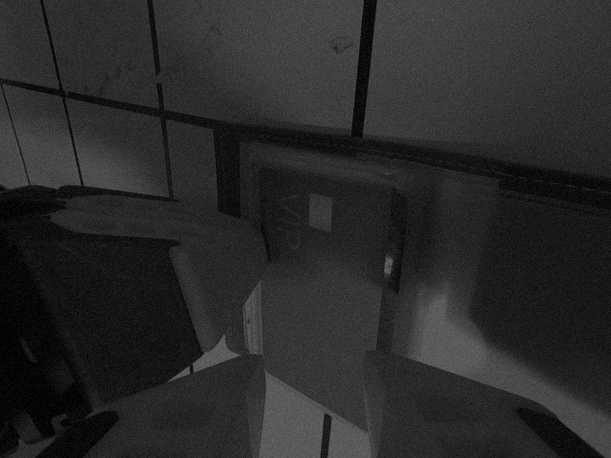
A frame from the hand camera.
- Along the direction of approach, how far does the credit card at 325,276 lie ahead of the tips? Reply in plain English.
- Approx. 0.039 metres.
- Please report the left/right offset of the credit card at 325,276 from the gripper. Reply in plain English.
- For the credit card at 325,276: 0.004 metres to the right.
